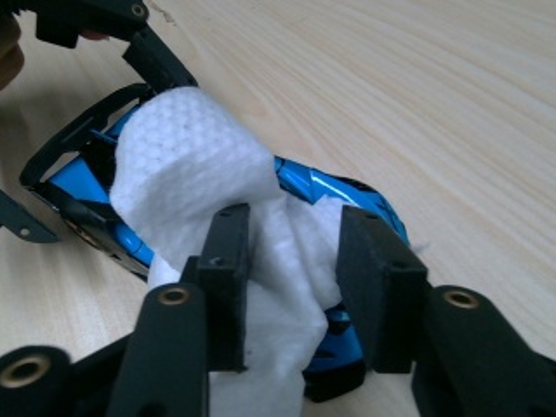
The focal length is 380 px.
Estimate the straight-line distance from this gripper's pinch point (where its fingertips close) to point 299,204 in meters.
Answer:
0.009

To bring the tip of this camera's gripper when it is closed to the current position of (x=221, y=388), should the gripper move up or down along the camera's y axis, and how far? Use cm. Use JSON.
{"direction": "down", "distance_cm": 3.2}

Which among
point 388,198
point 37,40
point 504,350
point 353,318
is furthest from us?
point 37,40

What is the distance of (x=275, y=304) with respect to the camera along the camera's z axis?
0.091 meters

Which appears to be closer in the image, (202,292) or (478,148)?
(202,292)

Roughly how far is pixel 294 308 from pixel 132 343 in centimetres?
4.5

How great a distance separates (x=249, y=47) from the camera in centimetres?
24.3

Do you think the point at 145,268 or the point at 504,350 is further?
the point at 145,268

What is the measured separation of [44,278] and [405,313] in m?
0.142

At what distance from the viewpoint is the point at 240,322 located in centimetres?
7.0

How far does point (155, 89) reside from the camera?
178mm

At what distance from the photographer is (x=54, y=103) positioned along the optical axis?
224 millimetres

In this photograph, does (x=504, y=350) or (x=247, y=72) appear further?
(x=247, y=72)

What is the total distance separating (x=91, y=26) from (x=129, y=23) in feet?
0.052

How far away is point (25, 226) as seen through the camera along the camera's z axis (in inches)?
5.22

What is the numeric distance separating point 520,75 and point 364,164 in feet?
0.343

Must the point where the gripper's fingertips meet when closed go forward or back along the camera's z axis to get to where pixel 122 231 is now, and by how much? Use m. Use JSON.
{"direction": "forward", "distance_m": 0.018}

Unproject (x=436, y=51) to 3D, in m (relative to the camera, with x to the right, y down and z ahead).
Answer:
(0.092, -0.091, 0.223)

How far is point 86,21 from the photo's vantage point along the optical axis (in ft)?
0.500

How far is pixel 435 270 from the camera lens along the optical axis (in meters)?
0.139

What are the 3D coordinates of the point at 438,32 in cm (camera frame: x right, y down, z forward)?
(9.8, -10.8, 23.5)

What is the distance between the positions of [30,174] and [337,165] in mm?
129

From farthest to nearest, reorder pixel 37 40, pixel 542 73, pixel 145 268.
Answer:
1. pixel 37 40
2. pixel 542 73
3. pixel 145 268

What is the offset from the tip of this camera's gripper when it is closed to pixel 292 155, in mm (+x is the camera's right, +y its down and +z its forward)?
(4, -32, 67)

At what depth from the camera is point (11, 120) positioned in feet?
0.710

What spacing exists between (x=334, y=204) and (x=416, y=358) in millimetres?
54

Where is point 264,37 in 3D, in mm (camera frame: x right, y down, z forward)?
(-9, -113, 250)
